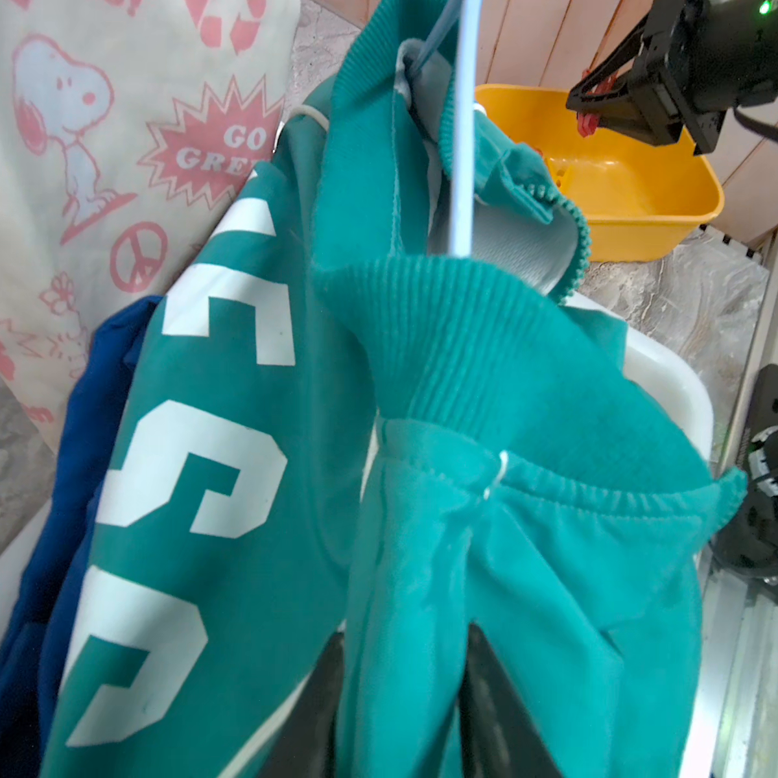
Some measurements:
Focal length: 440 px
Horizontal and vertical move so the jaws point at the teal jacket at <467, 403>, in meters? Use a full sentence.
The end effector points straight at the teal jacket at <467, 403> after shifting 0.012 m right and 0.048 m up.
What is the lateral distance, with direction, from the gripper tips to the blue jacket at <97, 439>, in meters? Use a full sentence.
The left-right offset of the blue jacket at <97, 439> with respect to the end effector is 0.120 m left.
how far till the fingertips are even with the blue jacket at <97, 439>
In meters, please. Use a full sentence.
Along the gripper's pointing direction, the blue jacket at <97, 439> lies ahead of the fingertips by 0.083 m.
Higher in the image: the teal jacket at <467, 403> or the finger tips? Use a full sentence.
In the image, the teal jacket at <467, 403> appears higher than the finger tips.
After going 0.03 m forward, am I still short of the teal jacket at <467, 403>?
No
